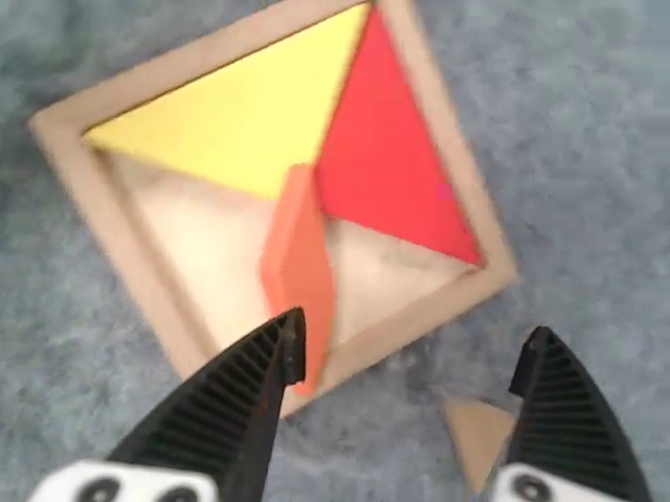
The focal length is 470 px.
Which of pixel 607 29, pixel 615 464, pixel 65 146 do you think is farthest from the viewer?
pixel 607 29

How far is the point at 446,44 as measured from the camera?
174mm

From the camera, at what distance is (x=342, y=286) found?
0.174 meters

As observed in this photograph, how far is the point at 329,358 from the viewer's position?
169mm

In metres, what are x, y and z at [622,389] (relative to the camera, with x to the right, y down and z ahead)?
(0.124, 0.061, 0.202)

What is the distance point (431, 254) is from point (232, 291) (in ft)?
0.243

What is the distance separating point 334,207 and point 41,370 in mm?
112

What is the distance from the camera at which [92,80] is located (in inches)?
6.02

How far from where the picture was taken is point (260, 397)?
9.5 centimetres

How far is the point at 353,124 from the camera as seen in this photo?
16.1 centimetres

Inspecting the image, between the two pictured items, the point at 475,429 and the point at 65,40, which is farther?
the point at 475,429

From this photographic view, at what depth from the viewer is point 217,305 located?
0.543ft

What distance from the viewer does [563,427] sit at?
86mm

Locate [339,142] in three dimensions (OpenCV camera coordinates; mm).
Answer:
(3, -35, 161)

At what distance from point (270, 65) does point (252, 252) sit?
2.48 inches

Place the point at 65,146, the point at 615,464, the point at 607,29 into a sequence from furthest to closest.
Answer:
the point at 607,29, the point at 65,146, the point at 615,464

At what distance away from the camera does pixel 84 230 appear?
15.7 cm

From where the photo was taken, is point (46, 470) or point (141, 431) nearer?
point (141, 431)

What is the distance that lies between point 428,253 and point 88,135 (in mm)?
121

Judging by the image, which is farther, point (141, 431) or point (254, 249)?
point (254, 249)

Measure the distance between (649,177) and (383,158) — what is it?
4.59 inches

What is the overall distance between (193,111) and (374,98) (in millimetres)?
60

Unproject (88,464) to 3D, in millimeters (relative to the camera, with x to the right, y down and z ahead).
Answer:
(-38, 34, 74)
